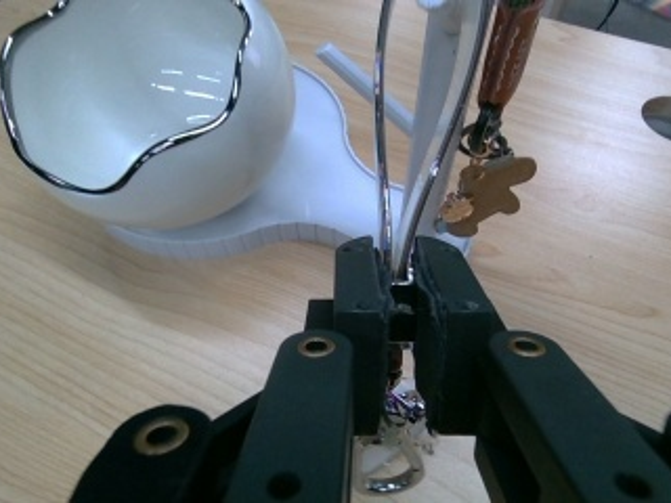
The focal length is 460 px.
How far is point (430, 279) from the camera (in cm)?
9.2
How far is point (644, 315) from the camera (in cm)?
23.1
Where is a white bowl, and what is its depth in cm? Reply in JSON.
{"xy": [147, 82], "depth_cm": 25.6}
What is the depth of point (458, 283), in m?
0.089
